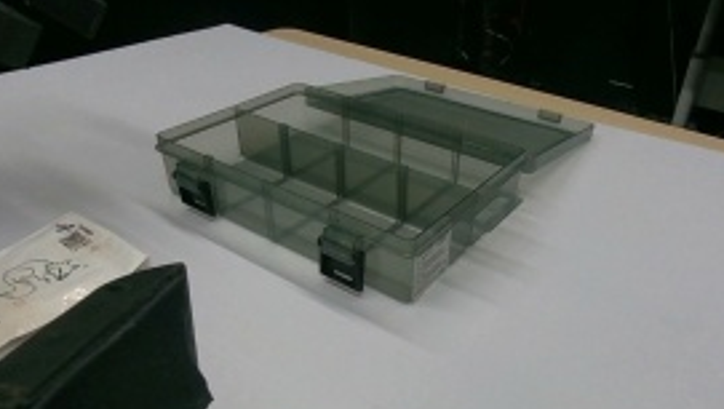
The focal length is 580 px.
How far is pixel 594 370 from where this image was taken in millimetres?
250

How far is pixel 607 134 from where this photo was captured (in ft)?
1.55

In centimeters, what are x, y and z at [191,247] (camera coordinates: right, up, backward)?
(-9.7, -2.5, -34.5)

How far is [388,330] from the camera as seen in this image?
0.28 m

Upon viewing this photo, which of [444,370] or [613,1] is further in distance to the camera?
[613,1]

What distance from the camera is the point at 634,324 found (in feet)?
0.91

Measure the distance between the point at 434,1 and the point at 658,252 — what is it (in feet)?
5.22

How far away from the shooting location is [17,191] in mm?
406

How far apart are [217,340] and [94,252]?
110 millimetres

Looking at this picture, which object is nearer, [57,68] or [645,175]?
[645,175]

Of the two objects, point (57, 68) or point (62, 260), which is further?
point (57, 68)

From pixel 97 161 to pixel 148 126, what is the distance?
64mm

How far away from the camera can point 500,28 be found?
179.2 cm

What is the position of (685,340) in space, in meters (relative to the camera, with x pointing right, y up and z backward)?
(0.158, -0.066, -0.265)

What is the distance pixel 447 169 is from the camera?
0.40 m

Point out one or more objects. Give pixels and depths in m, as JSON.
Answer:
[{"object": "box", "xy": [362, 167], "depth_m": 0.360}, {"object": "packet", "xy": [36, 268], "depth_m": 0.329}]

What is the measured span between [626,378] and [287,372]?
15.2 centimetres

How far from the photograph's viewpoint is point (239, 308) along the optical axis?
0.30m
